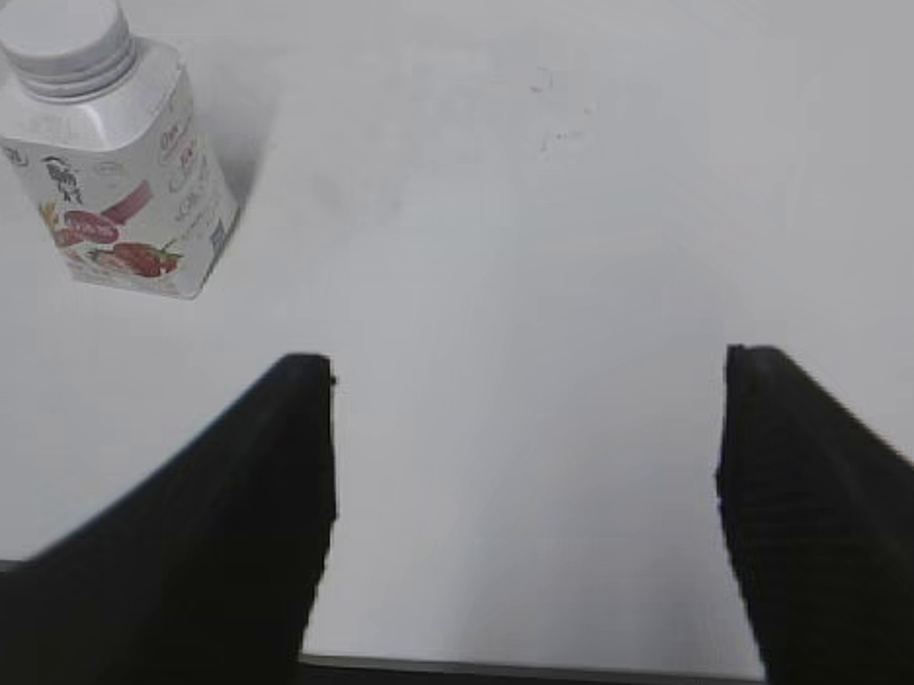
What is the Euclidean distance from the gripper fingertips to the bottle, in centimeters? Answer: Estimated at 25.2cm.
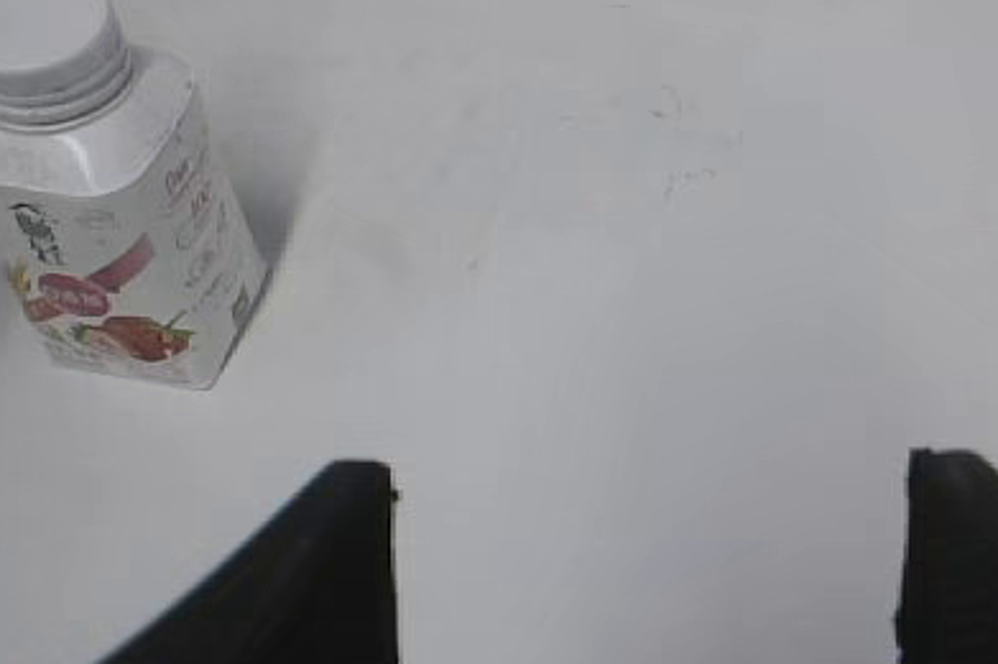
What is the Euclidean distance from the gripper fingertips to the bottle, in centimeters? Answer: Estimated at 24.6cm.
